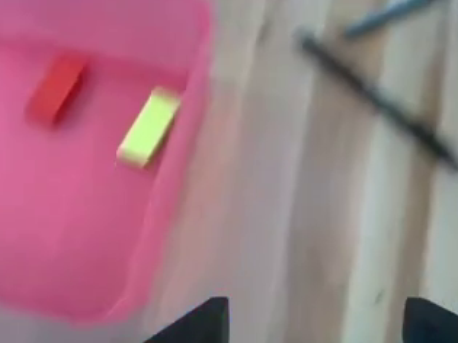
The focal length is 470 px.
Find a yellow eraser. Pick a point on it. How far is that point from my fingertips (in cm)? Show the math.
Where the fingertips would meet: at (325, 322), depth ~ 11.0 cm
Yellow eraser: at (144, 135), depth ~ 29.7 cm
Ahead = object depth - fingertip depth = 29.7 - 11.0 = 18.7 cm
Right of the fingertips ~ -9.7 cm
Down from the fingertips ~ -8.5 cm
Distance = sqrt(ahead**2 + right**2 + down**2) = sqrt(18.7**2 + (-9.7)**2 + (-8.5)**2) = 22.7 cm
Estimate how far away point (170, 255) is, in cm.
28.8
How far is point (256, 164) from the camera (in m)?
0.305
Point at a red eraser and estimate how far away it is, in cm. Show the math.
Location: (54, 95)
Edge pixels: (38, 122), (77, 55)
Span in the image = sqrt((77 - 38)**2 + (122 - 55)**2) = 78 px
Physical span ~ 5.1 cm
Distance = focal length * physical span / span in the image = 470 * 5.1 / 78 = 30.7 cm
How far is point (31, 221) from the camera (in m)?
0.288
